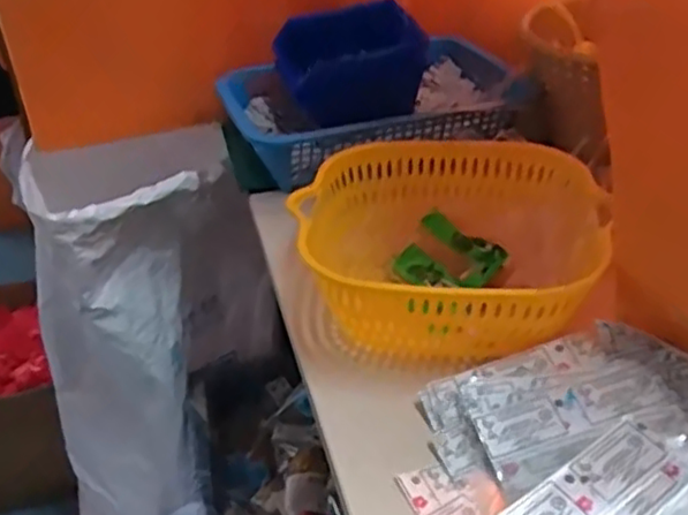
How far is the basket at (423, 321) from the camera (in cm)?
52.9
